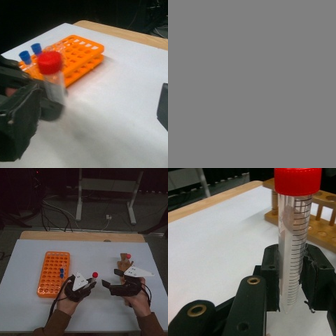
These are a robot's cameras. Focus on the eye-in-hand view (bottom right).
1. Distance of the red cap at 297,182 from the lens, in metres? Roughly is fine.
0.06 metres
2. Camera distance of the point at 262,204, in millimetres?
406 millimetres
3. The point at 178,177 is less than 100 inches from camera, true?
Yes
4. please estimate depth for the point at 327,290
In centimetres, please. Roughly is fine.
7 centimetres
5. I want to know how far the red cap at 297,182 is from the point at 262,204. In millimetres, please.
363 millimetres
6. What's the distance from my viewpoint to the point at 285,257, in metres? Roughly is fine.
0.08 metres
